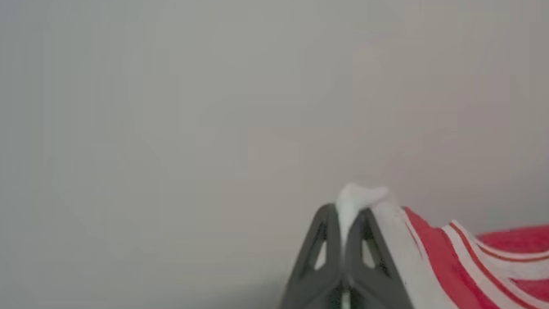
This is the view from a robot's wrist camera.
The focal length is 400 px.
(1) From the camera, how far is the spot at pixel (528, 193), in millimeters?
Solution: 330 millimeters.
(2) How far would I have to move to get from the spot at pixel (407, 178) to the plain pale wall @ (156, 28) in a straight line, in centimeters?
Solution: 20.9 centimeters.
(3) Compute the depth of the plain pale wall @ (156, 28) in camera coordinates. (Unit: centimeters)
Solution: 25.8 centimeters.
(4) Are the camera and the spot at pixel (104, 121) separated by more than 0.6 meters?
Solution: Nope.
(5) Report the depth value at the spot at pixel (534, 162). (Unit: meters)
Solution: 0.307 meters.
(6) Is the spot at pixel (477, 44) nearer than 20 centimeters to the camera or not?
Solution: Nope.
